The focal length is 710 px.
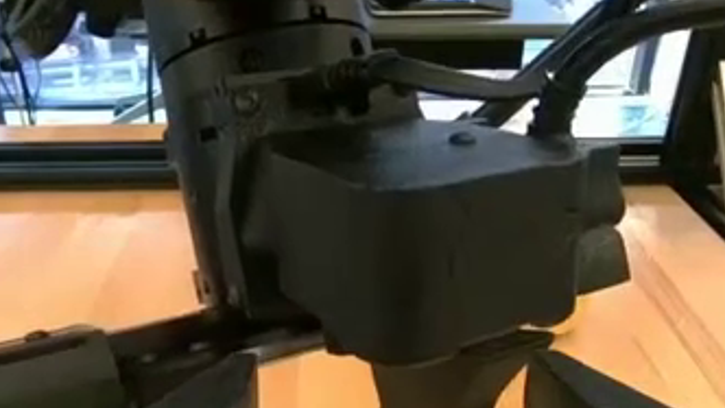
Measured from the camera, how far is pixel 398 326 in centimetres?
12.3

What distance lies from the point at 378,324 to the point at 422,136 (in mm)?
45

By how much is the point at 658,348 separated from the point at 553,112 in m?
0.343

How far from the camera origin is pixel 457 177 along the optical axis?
0.123 m

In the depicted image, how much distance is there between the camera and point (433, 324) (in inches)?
4.87

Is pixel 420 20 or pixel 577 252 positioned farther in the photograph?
pixel 420 20

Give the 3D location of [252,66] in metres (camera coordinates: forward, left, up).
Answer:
(0.169, 0.026, 0.032)

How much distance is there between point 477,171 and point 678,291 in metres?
0.431

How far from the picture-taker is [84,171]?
2.071 ft

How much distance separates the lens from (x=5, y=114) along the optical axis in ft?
7.058

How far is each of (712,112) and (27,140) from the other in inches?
25.06

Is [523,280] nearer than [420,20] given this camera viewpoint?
Yes

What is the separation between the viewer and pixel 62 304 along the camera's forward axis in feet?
1.524

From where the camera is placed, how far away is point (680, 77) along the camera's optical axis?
0.633m

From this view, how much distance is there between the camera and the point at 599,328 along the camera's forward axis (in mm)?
460

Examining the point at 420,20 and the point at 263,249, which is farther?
the point at 420,20

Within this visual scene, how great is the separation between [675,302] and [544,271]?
1.332ft

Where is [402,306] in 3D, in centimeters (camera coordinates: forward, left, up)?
(12.3, -0.7, -1.8)

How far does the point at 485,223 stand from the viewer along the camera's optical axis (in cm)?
12.4

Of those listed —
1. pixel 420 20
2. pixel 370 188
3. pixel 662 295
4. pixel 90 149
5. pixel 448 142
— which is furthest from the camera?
pixel 420 20

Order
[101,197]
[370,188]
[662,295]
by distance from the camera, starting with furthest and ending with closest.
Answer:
[101,197] → [662,295] → [370,188]

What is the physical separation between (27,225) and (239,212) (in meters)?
0.468

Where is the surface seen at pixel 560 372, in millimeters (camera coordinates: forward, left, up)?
(96, -26, -23)
